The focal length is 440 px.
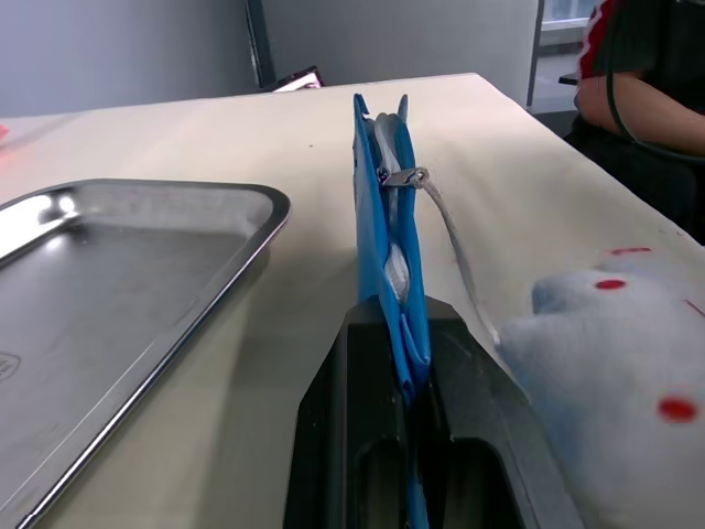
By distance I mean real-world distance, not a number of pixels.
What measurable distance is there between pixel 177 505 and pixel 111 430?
3.1 cm

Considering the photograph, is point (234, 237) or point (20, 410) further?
point (234, 237)

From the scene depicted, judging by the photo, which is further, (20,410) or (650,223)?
(650,223)

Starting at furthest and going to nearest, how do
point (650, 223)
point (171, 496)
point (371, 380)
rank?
point (650, 223)
point (171, 496)
point (371, 380)

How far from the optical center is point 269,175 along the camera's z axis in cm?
35.9

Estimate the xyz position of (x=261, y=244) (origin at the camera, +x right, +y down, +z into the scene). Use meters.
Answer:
(-0.046, -0.010, 0.220)

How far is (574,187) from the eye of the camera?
0.962 ft

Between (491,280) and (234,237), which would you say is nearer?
(491,280)

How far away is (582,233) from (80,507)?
26.0cm

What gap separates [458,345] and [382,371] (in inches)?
0.54

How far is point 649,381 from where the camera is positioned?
0.102 metres

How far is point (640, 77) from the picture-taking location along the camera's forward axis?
764 mm

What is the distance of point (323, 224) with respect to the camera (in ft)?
0.909

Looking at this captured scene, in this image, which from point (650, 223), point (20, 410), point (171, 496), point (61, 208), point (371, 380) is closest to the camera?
point (371, 380)

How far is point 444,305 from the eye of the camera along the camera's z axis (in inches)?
3.11

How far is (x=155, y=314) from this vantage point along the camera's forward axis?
0.716 ft

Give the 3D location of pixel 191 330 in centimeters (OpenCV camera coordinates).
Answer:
(-6.3, 2.6, 16.7)

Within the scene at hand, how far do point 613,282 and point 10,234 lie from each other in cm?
34.0

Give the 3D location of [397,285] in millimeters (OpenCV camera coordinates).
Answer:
(8, 4, 79)

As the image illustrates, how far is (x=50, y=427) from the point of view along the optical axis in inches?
6.53

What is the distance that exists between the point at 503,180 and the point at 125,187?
27.3 cm

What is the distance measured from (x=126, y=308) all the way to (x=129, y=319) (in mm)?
11

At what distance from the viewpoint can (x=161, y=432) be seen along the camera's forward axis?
156 mm
